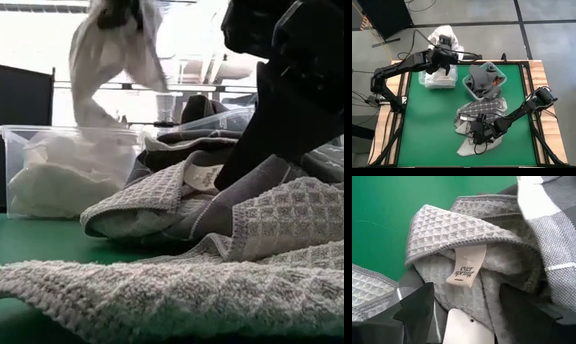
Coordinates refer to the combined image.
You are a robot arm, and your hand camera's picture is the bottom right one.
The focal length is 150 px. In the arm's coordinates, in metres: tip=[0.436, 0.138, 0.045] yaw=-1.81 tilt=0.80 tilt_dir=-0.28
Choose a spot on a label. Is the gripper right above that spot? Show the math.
Label: at (466, 266)
Going straight down, the gripper lands at: (469, 290)
Gap right in the picture ≈ -0.002 m
Gap up in the picture ≈ 0.014 m
Picture right, in the arm's axes = (cos(yaw), sin(yaw)) = (cos(-1.81), sin(-1.81)) = (-0.237, -0.972)
Picture up, in the arm's axes = (-sin(yaw), cos(yaw)) = (0.972, -0.237)
Move = gap right · picture right + gap up · picture up = -0.002 · (-0.237, -0.972) + 0.014 · (0.972, -0.237) = (0.014, -0.001) m
Goal = tip + move = (0.436, 0.138) + (0.014, -0.001) = (0.450, 0.137) m
Distance to move = √(0.014² + (-0.001)²) = 0.014 m
Lined up (within 0.02 m)? 0.014 < 0.02, so yes
